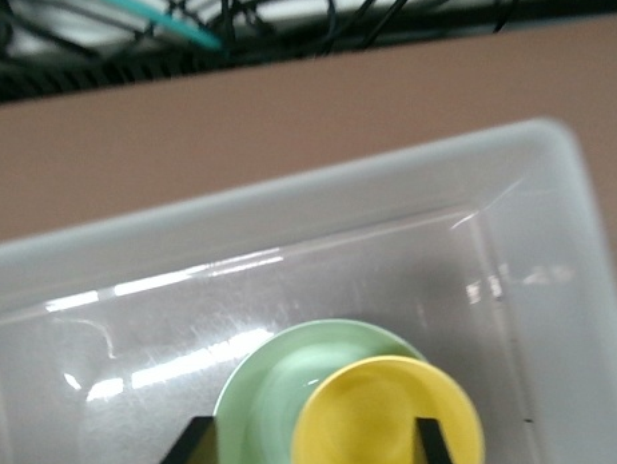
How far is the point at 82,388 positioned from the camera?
29.5 centimetres

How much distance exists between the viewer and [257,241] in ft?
0.934

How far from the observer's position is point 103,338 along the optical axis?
29.9cm

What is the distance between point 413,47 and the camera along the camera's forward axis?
327 mm

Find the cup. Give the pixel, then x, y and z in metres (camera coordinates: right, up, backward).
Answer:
[370,433], at (0.031, -0.101, -0.252)

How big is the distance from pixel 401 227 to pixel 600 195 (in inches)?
4.92

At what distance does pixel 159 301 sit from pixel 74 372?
0.061 meters

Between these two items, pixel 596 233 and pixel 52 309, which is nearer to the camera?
pixel 596 233

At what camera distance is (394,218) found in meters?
0.305

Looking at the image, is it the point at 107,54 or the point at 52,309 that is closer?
the point at 52,309

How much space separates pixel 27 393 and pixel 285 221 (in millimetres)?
179

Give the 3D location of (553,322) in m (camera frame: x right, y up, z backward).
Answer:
(0.120, -0.044, -0.243)

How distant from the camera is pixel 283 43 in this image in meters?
0.350

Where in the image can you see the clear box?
[315,187]

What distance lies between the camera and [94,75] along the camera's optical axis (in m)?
0.359

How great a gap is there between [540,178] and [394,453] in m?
0.149

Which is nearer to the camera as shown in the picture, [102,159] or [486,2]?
[102,159]

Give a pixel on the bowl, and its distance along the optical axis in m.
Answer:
[258,403], 0.289 m

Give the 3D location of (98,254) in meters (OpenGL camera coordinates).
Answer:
(-0.094, -0.011, -0.238)

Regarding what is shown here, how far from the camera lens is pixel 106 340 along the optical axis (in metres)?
0.299
